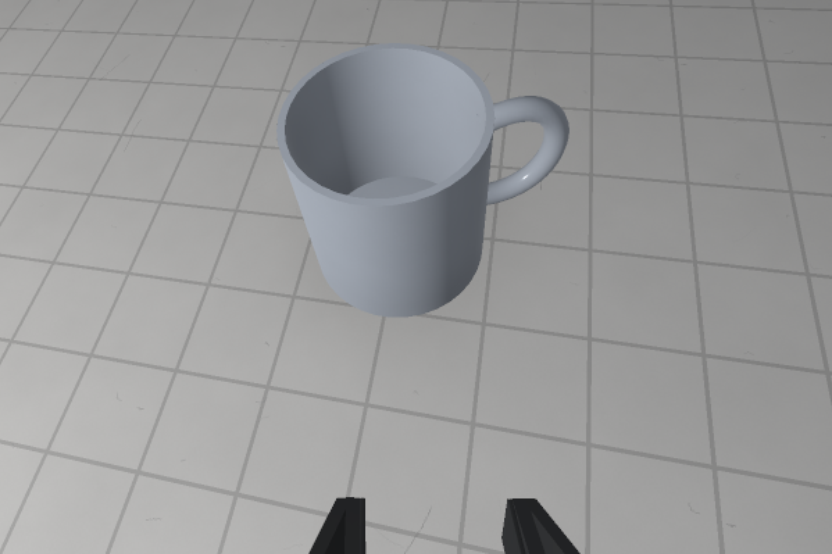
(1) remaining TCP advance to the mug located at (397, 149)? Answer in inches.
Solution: 8.6 in
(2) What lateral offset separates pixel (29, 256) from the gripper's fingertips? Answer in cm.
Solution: Left: 18.4 cm
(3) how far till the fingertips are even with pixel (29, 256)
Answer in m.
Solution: 0.214 m
